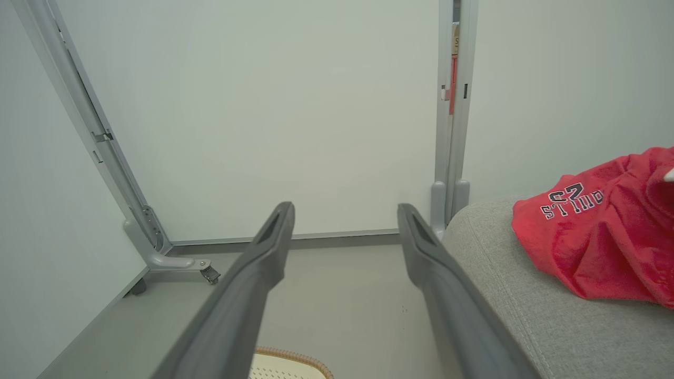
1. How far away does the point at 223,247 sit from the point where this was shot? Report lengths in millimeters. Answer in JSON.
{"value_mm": 958}
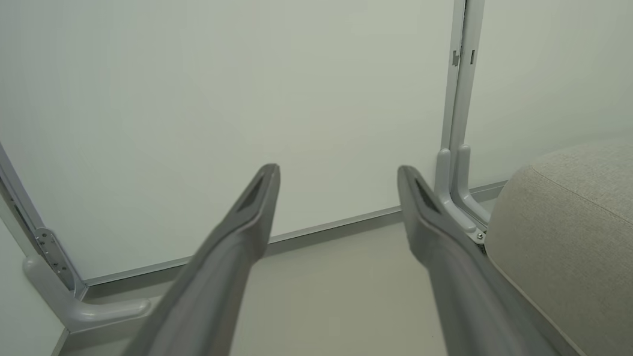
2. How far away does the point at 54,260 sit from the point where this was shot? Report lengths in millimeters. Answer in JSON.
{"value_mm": 643}
